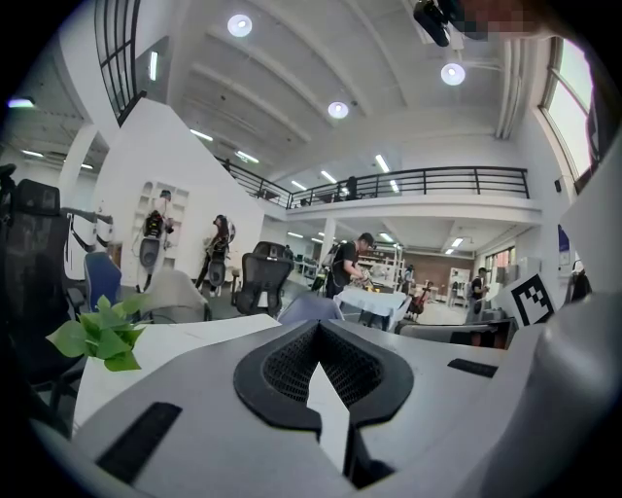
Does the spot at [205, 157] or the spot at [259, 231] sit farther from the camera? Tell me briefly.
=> The spot at [259, 231], I'd say.
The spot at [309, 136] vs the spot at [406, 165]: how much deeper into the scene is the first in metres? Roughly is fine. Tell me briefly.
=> Something like 1.9 m.
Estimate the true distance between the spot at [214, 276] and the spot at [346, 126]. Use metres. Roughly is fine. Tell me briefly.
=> Roughly 6.2 m.
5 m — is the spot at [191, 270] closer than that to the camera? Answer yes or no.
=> Yes.
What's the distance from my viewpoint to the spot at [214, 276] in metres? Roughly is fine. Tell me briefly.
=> I'd estimate 2.2 m.
